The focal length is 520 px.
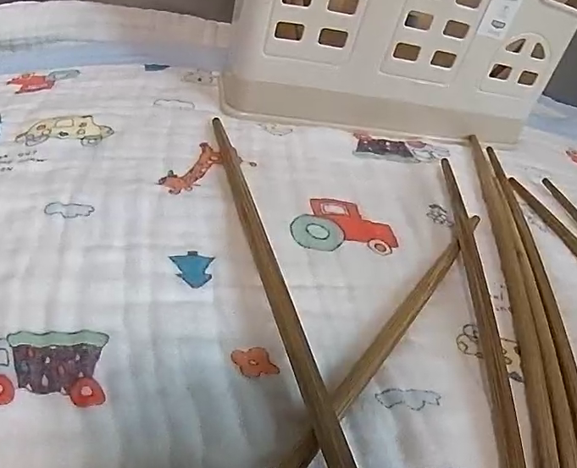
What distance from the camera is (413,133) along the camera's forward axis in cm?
29.7

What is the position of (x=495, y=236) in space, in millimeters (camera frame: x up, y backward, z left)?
(1, -235, -97)

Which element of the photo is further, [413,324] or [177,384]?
[413,324]

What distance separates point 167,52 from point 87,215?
0.556 ft

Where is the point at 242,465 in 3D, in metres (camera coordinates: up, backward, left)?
(-0.063, -0.133, 0.014)

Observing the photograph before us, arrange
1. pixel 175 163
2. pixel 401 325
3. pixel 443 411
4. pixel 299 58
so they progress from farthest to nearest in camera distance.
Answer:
1. pixel 299 58
2. pixel 175 163
3. pixel 401 325
4. pixel 443 411

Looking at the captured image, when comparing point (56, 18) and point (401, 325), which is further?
point (56, 18)

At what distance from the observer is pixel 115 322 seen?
0.16 metres

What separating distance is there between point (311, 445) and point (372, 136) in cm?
19.2

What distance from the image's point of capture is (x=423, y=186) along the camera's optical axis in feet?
0.84

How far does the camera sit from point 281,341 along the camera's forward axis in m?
0.17

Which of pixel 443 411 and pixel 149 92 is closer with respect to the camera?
pixel 443 411

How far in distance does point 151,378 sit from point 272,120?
0.17m

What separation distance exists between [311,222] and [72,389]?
0.385 ft

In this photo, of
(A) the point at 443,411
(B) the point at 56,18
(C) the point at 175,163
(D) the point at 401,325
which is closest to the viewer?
(A) the point at 443,411

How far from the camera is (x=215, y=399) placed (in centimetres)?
14.8

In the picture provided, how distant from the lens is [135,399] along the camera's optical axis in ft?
0.47

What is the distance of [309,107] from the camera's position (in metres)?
0.28

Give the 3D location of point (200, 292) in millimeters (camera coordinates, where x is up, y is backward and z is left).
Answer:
(-19, -179, 31)

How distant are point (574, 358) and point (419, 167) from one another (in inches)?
5.09

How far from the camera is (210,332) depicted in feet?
0.55

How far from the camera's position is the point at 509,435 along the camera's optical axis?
0.489 ft

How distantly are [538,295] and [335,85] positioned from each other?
5.86 inches
